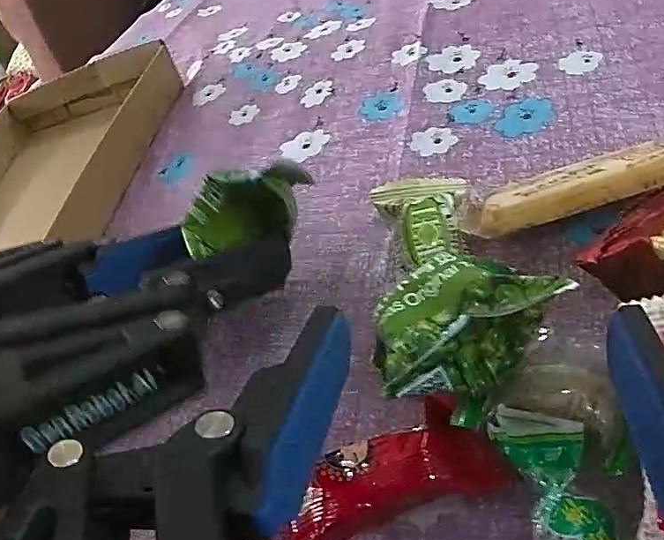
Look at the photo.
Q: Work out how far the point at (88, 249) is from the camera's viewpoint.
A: 17.9 cm
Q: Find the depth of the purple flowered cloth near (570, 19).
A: 23.5 cm
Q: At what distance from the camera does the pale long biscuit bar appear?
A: 14.5 cm
